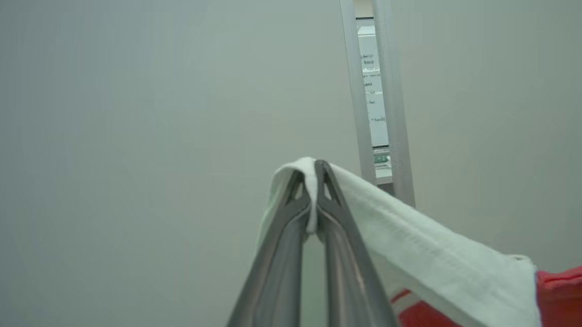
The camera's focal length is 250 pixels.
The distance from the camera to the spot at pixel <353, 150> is 49.0 cm.
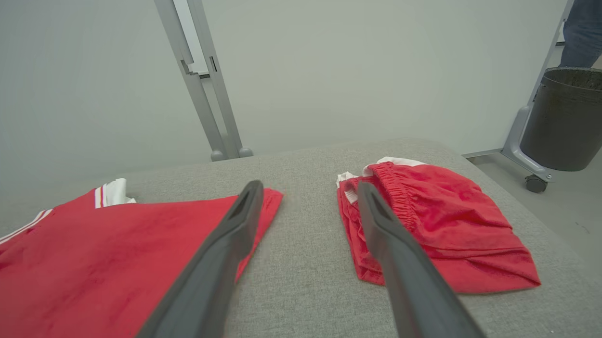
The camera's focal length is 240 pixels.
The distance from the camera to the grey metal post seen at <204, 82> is 62.3 cm.
